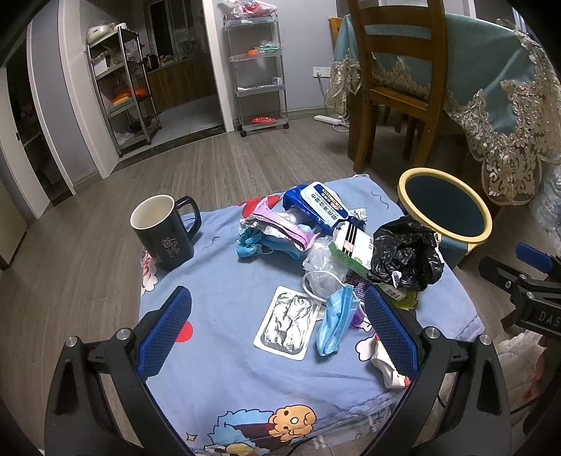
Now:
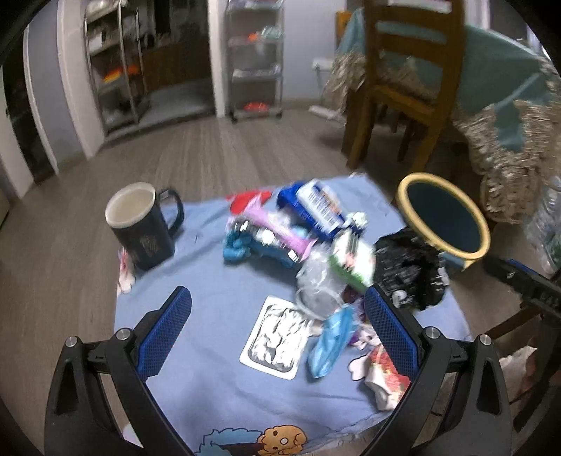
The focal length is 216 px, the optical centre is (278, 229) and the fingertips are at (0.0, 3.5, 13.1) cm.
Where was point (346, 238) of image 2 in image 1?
[346, 227]
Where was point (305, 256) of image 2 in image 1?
[309, 246]
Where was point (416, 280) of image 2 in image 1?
[414, 261]
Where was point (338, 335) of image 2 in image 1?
[340, 312]
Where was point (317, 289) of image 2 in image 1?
[320, 273]
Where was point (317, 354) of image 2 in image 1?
[322, 332]
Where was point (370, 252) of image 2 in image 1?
[370, 240]
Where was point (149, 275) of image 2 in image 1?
[170, 275]
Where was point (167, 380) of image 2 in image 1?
[183, 367]
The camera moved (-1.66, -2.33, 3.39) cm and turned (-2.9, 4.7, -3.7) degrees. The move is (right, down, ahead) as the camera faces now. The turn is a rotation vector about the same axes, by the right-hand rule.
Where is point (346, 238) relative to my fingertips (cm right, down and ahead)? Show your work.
Same point in image 1: (346, 227)
Lens distortion: small
Corrected for the turn = (346, 227) rotated by (2.9, -4.7, 3.7) degrees = (327, 220)
Parallax in x = 327 − 346 = -19 px
Pixels from centre = 327 − 278 = 49 px
Depth = (focal length × move right − pixels from centre × move ahead) ÷ parallax = (216 × (-1.66) − 49 × 3.39) ÷ (-19) = (-358.56 − 166.11) ÷ (-19) = -524.67 ÷ (-19) = 27.6 cm
Right of the camera ≈ 9.1 cm
Down from the camera ≈ 1.2 cm
Offset = (right, down, depth) − fingertips = (9.1, 1.2, 27.6) − (0.0, 3.5, 13.1) = (9.1, -2.3, 14.5) cm
Between the fingers? no
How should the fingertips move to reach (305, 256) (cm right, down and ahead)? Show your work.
Same point in image 1: (309, 246)
Lens distortion: small
Corrected for the turn = (309, 246) rotated by (2.9, -4.7, 3.7) degrees = (290, 236)
Parallax in y = 236 − 256 = -20 px
Pixels from centre = 236 − 229 = 7 px
Depth = (focal length × move down − pixels from centre × move ahead) ÷ parallax = (216 × (-2.33) − 7 × 3.39) ÷ (-20) = (-503.28 − 23.73) ÷ (-20) = -527.01 ÷ (-20) = 26.4 cm
Right of the camera = (x − centre x) × depth ÷ focal length = (305 − 278) × 26.4 ÷ 216 = 3.3 cm
Down from the camera = (y − centre y) × depth ÷ focal length = (256 − 229) × 26.4 ÷ 216 = 3.3 cm
Offset = (right, down, depth) − fingertips = (3.3, 3.3, 26.4) − (0.0, 3.5, 13.1) = (3.3, -0.2, 13.3) cm
Between the fingers? no
